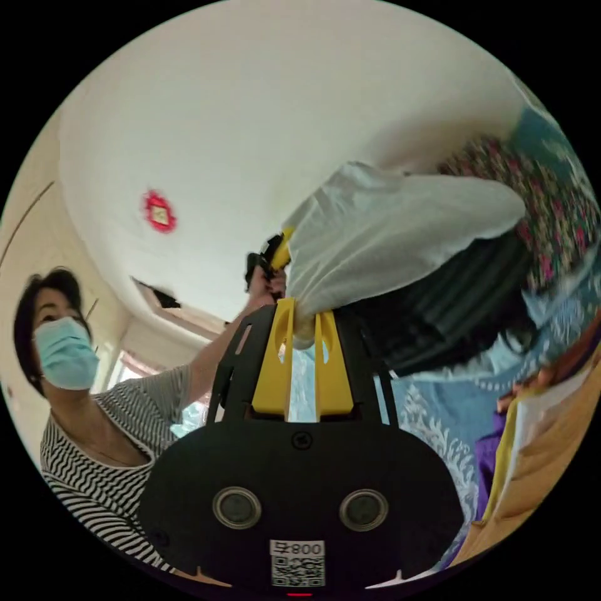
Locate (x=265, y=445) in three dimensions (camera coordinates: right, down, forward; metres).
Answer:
(-0.012, 0.042, 0.043)

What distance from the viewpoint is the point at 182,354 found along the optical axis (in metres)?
3.02

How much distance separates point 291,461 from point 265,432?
12 millimetres

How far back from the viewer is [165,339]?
9.795 ft

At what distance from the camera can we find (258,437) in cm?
4.5

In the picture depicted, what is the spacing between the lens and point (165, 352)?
113.73 inches

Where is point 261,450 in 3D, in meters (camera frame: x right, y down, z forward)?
(-0.013, 0.043, 0.042)

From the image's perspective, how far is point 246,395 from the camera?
6.2 centimetres

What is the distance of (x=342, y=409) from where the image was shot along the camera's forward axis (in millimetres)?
60

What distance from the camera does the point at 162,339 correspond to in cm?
296.2

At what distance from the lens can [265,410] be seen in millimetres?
59

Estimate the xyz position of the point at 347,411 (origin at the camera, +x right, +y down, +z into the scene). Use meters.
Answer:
(0.017, 0.040, 0.059)

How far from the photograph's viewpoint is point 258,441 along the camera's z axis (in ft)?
0.14
